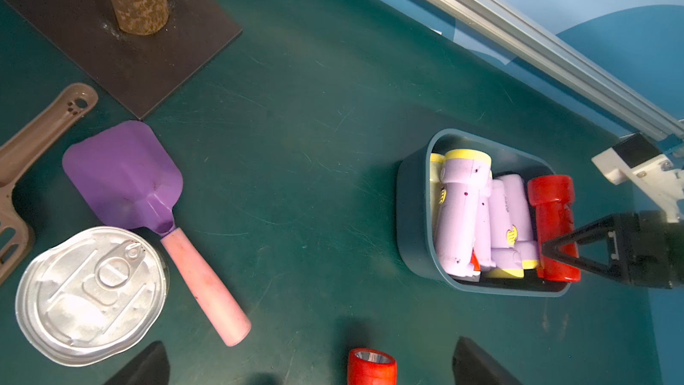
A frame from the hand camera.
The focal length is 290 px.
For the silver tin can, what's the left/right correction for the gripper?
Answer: From here, 13.5 centimetres to the left.
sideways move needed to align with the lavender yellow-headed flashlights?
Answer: Best guess: 15.2 centimetres to the right.
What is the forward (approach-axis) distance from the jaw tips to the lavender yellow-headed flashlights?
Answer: About 18.3 centimetres, forward only.
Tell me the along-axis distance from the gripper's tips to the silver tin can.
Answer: Approximately 6.5 centimetres.
